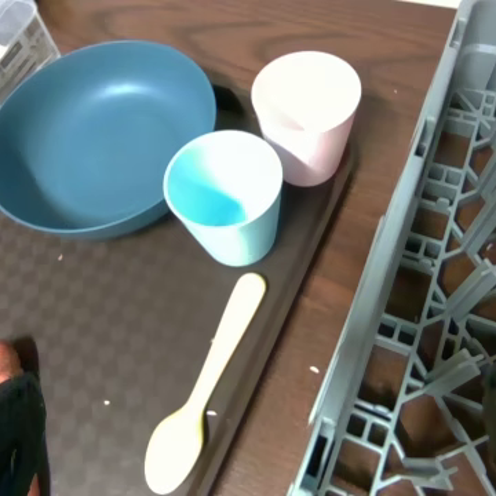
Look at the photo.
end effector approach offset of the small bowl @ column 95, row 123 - 36.5 centimeters
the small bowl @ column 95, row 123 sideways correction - left 15.5 centimeters
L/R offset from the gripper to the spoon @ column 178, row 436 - left 5.1 centimeters
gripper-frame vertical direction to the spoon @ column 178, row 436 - down
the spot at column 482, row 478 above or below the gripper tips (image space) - below
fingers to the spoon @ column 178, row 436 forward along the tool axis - 14.3 centimeters
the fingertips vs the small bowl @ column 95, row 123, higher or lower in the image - lower
